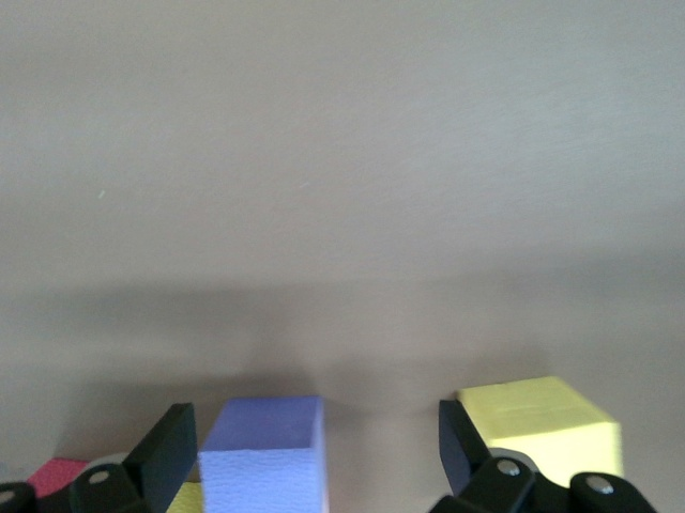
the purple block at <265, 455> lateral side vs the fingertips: left
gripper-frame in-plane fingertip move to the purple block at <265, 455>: 1.0 in left, 1.5 in down
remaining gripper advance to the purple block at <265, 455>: 1.0 in
